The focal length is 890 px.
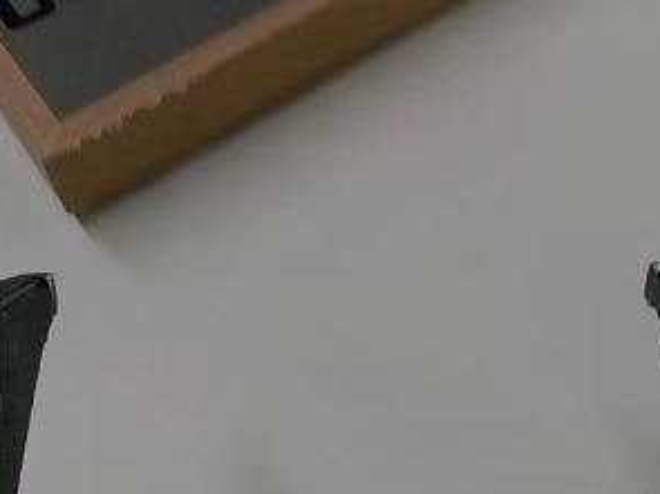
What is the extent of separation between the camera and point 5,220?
0.21 meters

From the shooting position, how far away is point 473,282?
0.19 metres

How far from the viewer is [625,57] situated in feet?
0.73

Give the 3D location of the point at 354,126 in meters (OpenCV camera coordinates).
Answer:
(0.006, -0.030, 0.217)

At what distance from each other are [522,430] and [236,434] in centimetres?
5.3

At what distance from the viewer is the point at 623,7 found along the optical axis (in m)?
0.23

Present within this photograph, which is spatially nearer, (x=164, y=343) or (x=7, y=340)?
(x=7, y=340)

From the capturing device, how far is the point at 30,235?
8.14 inches

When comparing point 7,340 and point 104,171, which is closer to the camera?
point 7,340

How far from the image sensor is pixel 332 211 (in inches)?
7.94

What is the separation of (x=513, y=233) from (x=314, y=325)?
0.156ft

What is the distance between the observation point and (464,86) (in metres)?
0.22

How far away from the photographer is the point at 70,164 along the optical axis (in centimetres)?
19.5

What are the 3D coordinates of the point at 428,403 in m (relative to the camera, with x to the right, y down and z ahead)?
(0.018, 0.029, 0.168)

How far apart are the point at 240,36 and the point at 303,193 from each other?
4.0 centimetres

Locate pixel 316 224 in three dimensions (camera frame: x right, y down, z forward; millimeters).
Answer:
(-3, -5, 200)

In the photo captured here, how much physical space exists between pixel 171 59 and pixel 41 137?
3.6 cm

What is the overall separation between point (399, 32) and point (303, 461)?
0.12 metres

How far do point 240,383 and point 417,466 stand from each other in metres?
0.04

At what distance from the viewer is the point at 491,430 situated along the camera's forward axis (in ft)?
0.54
